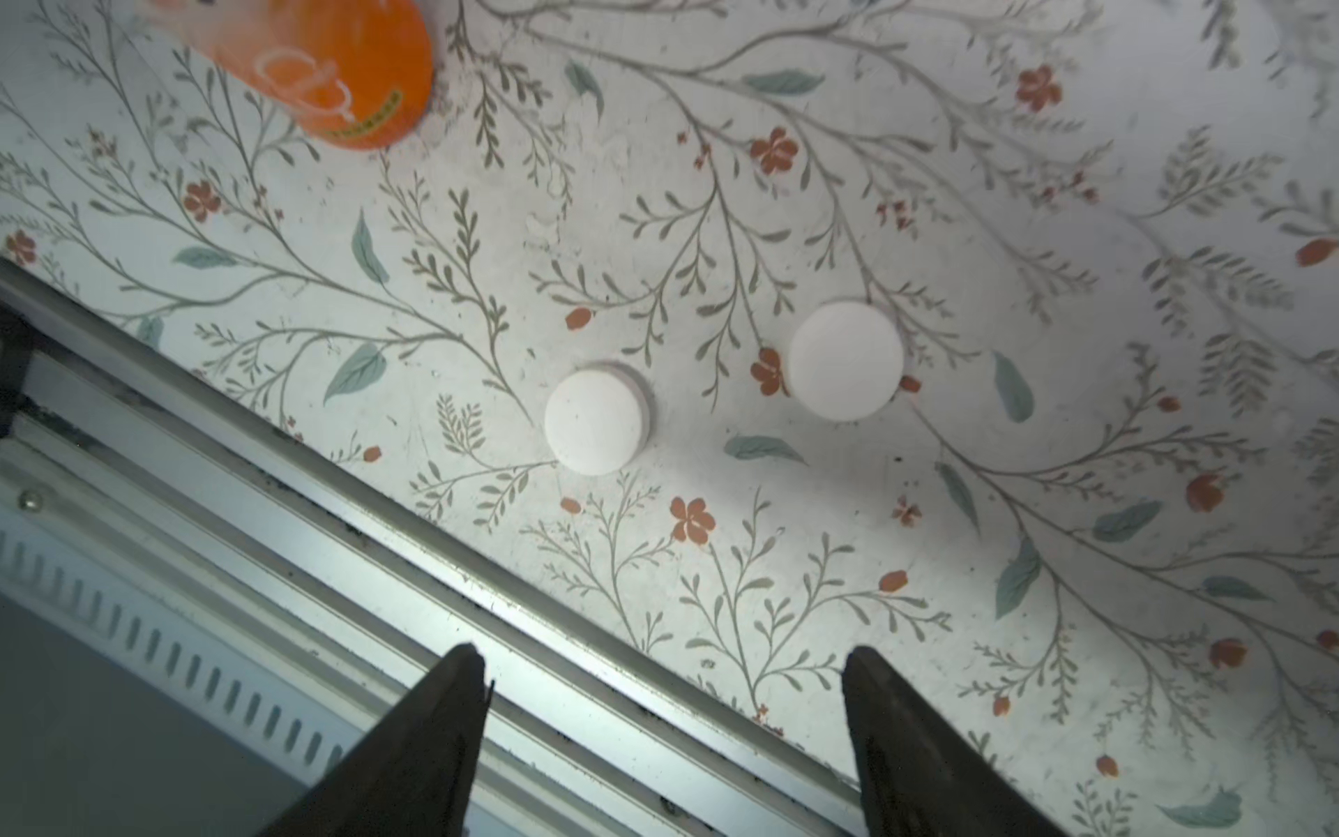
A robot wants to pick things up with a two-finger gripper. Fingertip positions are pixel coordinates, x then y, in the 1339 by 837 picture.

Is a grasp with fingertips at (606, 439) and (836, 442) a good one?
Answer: No

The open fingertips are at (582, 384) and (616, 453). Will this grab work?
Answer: No

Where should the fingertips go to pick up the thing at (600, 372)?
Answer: [[564, 345], [633, 492]]

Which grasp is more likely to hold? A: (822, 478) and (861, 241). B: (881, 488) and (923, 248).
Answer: A

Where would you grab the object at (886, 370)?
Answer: [[829, 451], [846, 271]]

